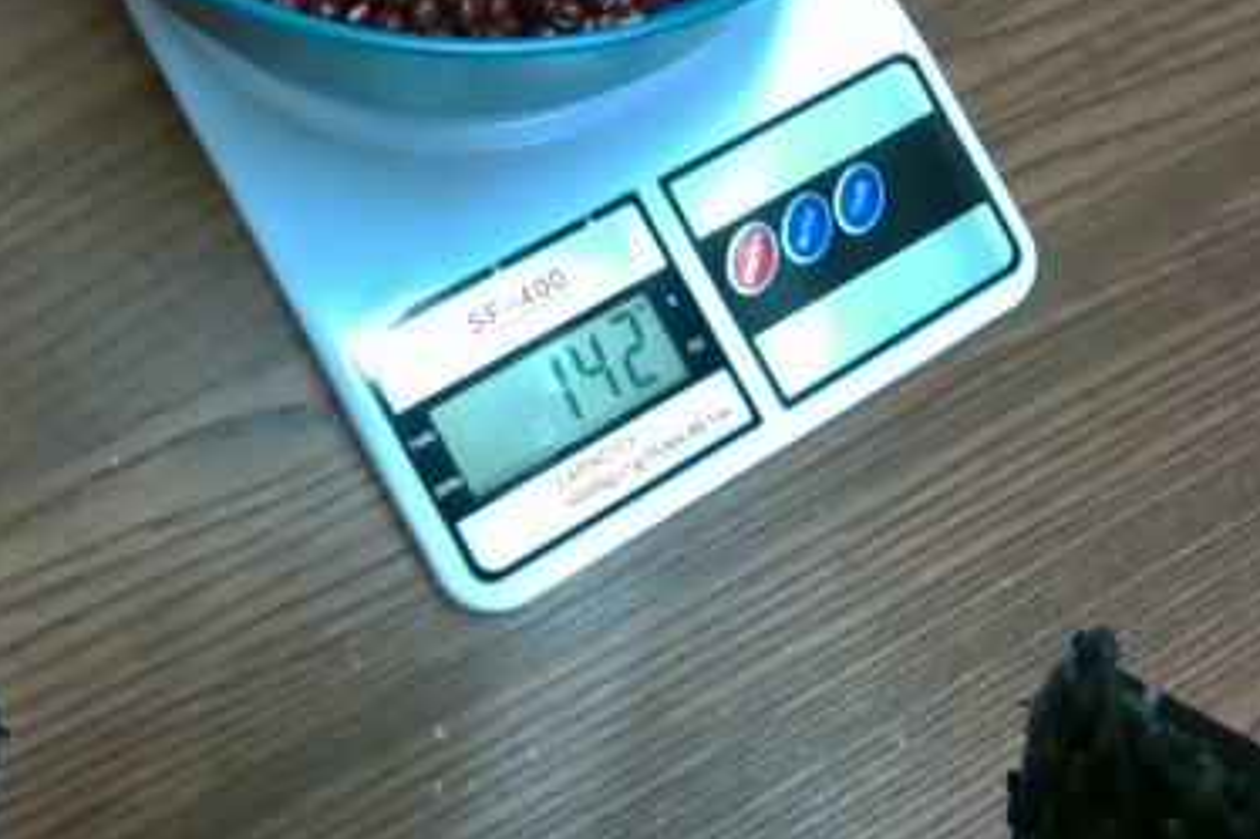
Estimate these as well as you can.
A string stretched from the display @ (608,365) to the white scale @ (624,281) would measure 2 centimetres.
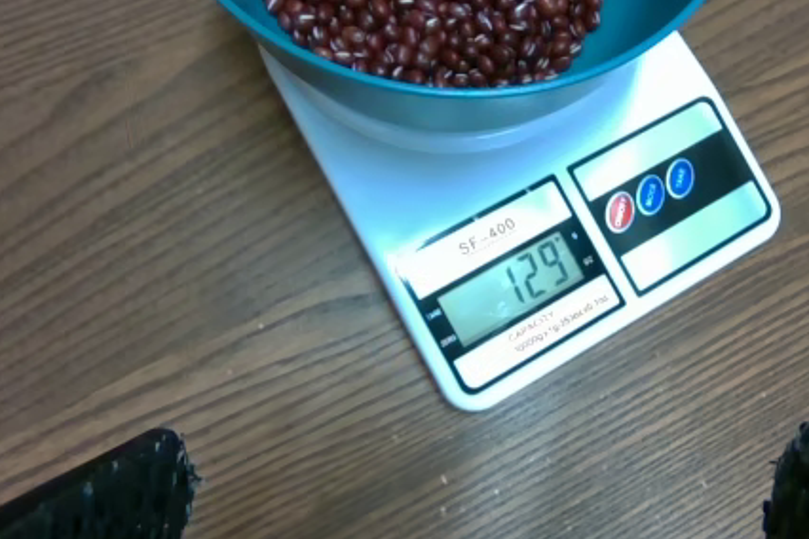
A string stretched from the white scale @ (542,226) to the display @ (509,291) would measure 3 centimetres.
